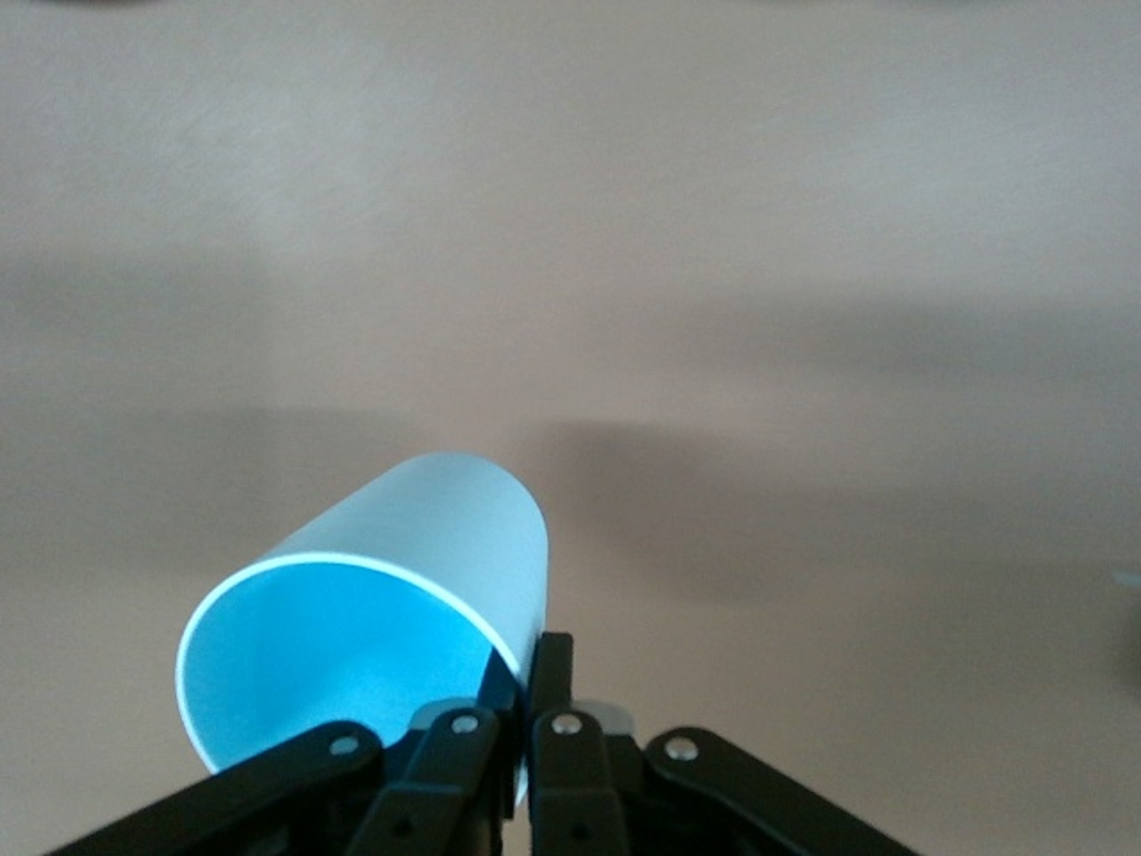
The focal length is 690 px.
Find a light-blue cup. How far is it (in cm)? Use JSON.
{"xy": [375, 616], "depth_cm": 20.6}
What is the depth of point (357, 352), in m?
0.299
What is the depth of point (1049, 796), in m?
0.359
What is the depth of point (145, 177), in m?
0.280
